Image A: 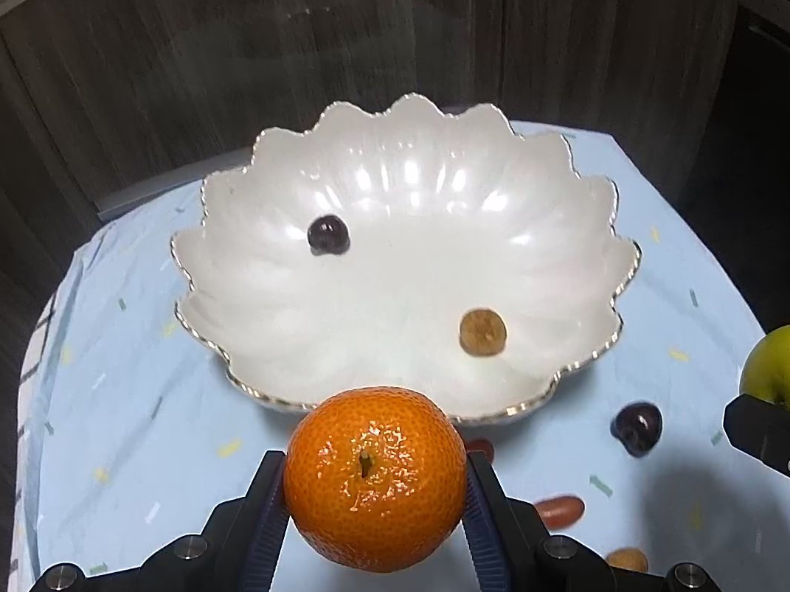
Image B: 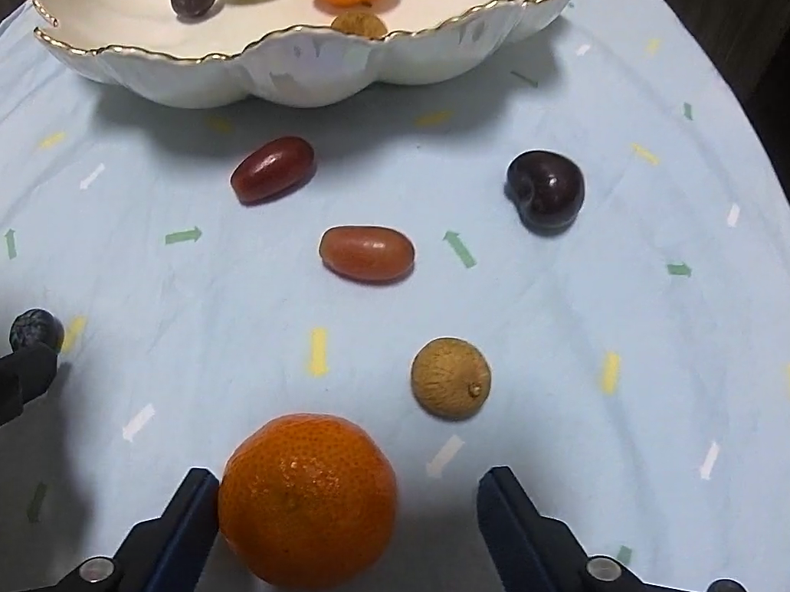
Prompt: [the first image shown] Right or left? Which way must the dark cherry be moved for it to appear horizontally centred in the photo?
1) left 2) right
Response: 1) left

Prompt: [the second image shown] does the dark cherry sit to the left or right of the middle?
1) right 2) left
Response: 1) right

